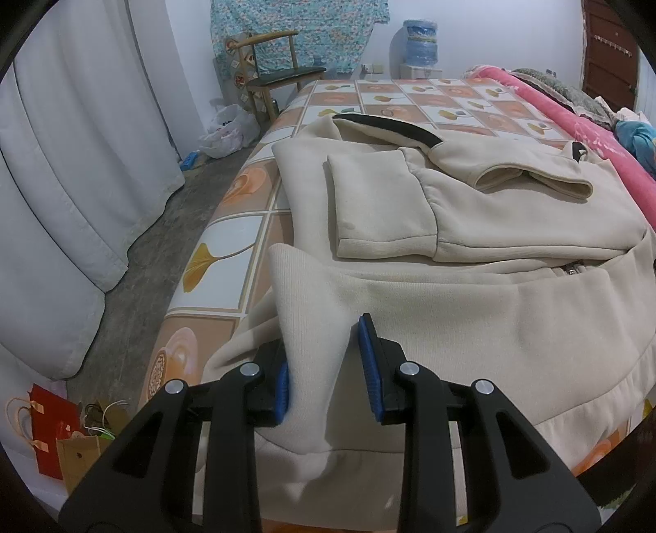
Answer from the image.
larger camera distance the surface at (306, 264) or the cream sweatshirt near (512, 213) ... the cream sweatshirt near (512, 213)
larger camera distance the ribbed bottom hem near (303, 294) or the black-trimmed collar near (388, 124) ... the black-trimmed collar
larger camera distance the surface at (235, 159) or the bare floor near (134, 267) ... the surface at (235, 159)
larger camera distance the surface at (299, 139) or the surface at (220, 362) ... the surface at (299, 139)
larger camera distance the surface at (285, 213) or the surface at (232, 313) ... the surface at (285, 213)
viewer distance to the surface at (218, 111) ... 148.9 centimetres
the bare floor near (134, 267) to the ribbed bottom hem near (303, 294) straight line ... 122.5 centimetres
